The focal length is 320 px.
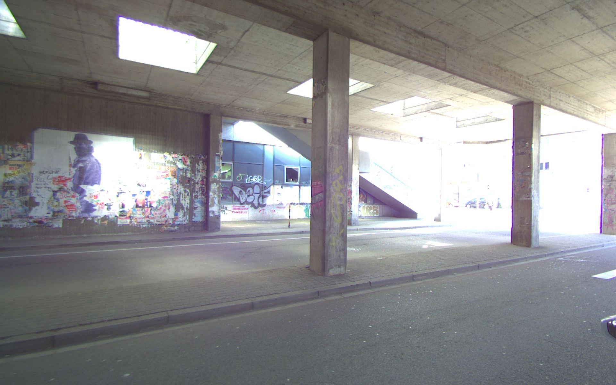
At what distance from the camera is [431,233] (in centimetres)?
1253

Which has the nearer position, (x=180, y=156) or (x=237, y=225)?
(x=180, y=156)

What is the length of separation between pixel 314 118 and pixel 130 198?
865 centimetres

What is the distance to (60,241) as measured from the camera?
9152 mm

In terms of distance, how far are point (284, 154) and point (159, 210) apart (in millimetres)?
8121

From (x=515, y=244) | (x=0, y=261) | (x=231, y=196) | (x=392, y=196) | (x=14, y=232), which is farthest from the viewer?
(x=392, y=196)

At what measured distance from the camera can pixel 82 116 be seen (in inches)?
409

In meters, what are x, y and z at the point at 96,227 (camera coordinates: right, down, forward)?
(-7.19, 1.08, 10.64)

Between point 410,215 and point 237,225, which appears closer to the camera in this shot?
point 237,225

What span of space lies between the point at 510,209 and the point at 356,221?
8355 millimetres

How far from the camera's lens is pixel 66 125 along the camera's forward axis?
10190 millimetres

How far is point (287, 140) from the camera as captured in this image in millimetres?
16045

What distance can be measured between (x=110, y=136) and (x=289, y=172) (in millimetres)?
14538

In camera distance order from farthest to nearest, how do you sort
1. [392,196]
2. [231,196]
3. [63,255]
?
[392,196], [231,196], [63,255]

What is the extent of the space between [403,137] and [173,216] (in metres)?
12.8

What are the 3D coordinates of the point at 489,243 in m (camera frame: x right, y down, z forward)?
(5.19, 1.35, 9.14)

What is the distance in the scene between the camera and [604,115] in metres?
12.2

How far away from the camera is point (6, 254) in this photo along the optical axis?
748 centimetres

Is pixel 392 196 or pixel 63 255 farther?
pixel 392 196

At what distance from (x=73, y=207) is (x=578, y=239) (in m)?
16.5

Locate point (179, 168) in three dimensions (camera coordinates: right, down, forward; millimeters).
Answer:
(-4947, -960, 11981)

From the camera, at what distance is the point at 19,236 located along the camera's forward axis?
9.62m

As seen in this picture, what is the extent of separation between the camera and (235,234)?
38.6 ft
